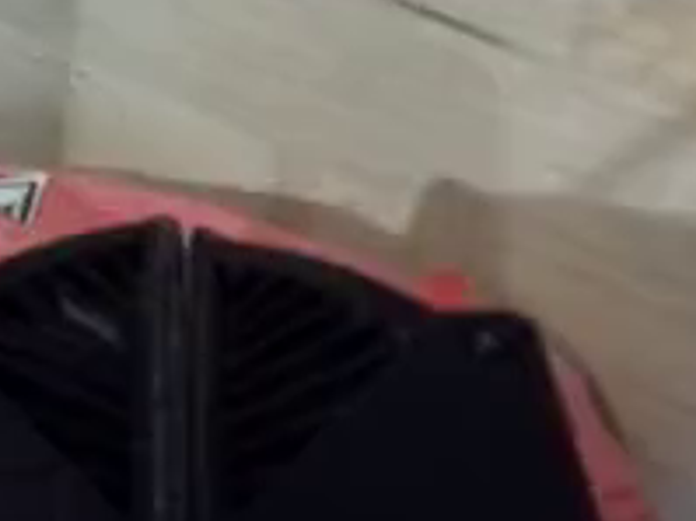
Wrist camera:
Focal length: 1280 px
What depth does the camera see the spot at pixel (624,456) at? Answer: 300 millimeters
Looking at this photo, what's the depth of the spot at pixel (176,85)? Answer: 332 millimeters
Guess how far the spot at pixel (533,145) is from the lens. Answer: 306 millimeters
